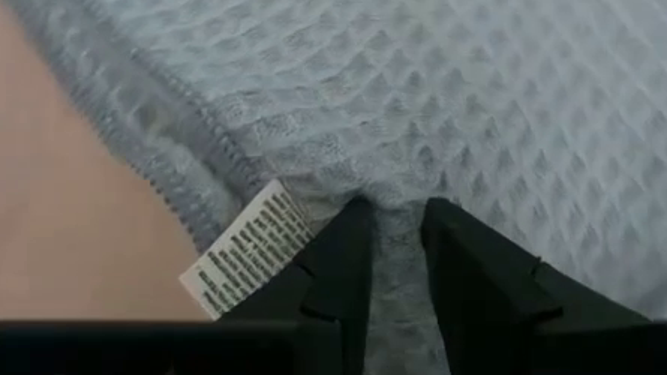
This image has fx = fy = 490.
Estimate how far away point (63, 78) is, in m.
0.12
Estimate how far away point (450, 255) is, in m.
0.08
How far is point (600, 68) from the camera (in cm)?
13.3
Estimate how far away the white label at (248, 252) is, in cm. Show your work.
Physical size ≈ 3.2 cm
Edges: (199, 302), (297, 203)
Apparent size = sqrt((297 - 199)^2 + (302 - 203)^2) = 139 px
Distance = focal length * physical size / apparent size = 490 * 3.2 / 139 = 11.3 cm
